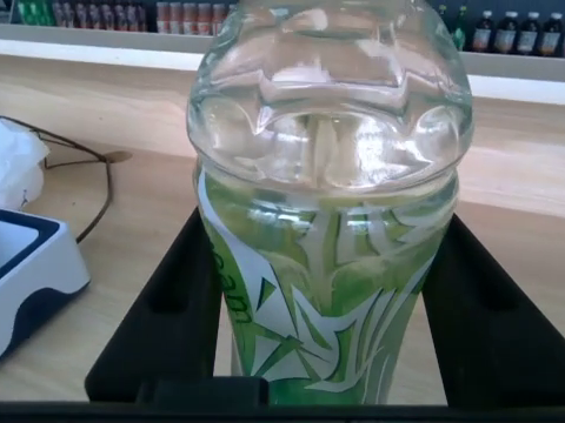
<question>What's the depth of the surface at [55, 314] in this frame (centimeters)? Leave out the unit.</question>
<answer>34.1</answer>
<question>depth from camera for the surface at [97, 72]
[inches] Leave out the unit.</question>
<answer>23.8</answer>
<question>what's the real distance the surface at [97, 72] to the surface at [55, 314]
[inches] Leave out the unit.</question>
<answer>16.3</answer>
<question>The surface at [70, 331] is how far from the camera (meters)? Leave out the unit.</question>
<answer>0.326</answer>
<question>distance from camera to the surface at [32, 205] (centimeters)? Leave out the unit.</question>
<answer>49.5</answer>
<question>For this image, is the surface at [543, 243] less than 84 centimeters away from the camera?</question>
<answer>yes</answer>
